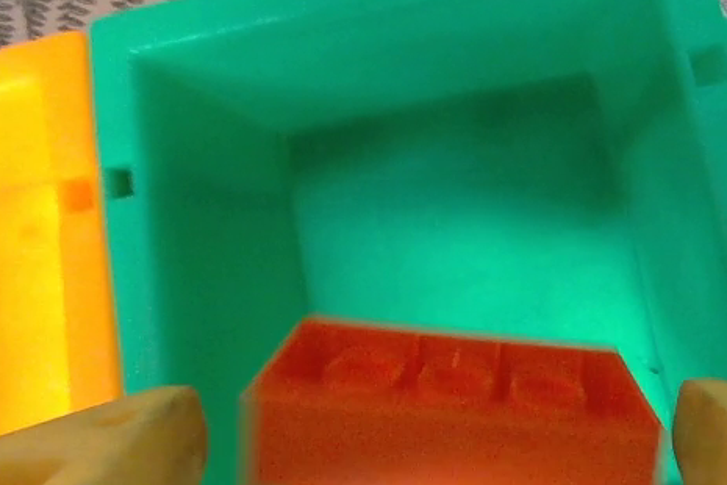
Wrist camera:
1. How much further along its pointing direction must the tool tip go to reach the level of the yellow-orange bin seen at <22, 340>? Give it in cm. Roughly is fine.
Roughly 9 centimetres ahead of the tips.
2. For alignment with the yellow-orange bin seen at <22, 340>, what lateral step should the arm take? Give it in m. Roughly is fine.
Around 0.14 metres left.
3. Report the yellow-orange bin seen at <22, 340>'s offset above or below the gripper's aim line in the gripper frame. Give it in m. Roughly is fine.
Move 0.06 metres down.
